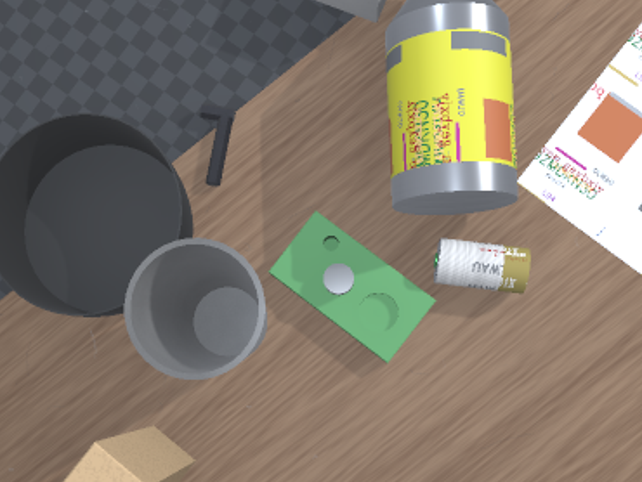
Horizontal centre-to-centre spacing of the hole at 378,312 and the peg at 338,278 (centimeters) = 3 centimeters
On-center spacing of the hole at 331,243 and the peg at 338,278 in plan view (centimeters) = 2 centimeters
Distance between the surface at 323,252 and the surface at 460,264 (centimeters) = 8 centimeters
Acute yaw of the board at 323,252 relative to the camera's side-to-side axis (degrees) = 37 degrees
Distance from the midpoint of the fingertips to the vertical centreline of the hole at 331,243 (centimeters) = 10 centimeters
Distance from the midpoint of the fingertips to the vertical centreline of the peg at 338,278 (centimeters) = 8 centimeters
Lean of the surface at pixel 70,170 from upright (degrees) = 90 degrees
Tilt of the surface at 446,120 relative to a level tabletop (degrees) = 11 degrees
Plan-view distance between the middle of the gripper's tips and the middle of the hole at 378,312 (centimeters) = 7 centimeters
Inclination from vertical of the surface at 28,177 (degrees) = 6 degrees
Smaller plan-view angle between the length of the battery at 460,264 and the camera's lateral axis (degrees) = 7 degrees
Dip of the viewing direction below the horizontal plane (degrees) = 81 degrees
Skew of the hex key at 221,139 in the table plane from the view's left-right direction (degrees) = 79 degrees
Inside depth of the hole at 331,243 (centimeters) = 1 centimeter
